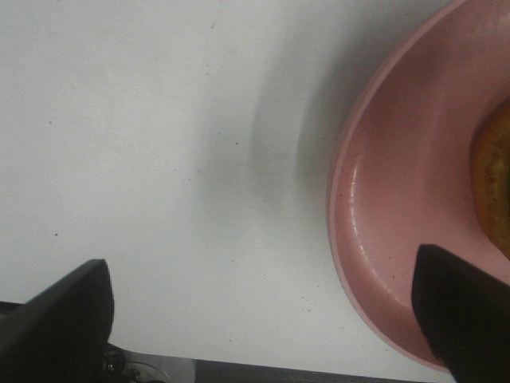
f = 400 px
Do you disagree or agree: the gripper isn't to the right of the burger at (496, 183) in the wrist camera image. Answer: Agree
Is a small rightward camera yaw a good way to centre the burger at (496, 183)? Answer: Yes
